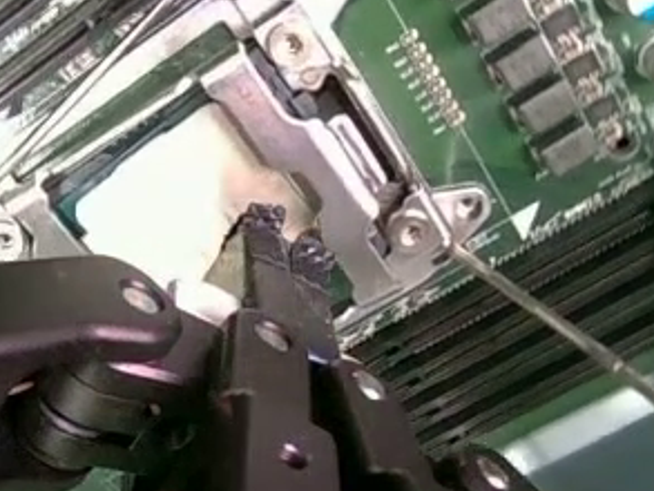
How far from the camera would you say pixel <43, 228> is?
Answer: 17.6 centimetres.
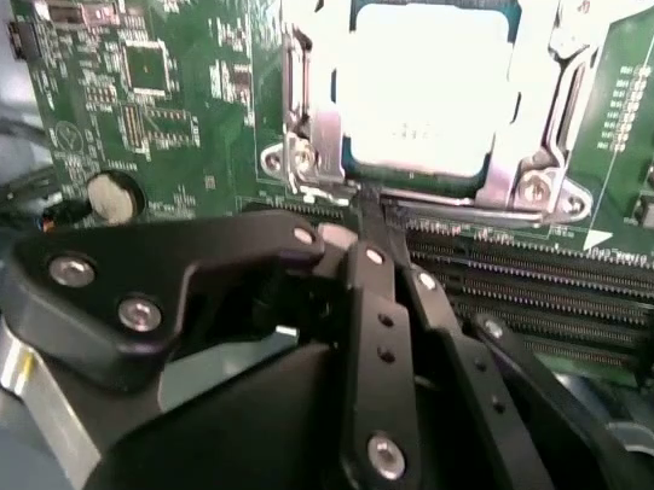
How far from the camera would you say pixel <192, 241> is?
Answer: 9.1 centimetres.
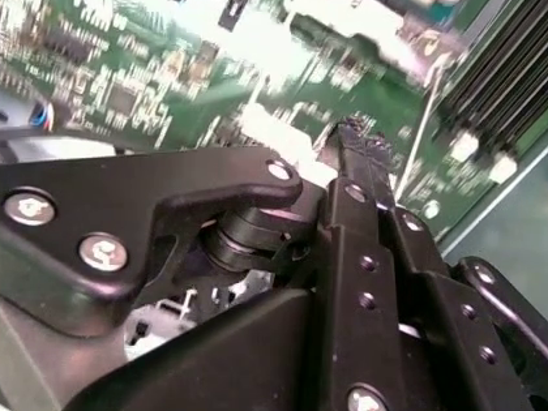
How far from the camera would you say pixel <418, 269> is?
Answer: 10.4 centimetres.
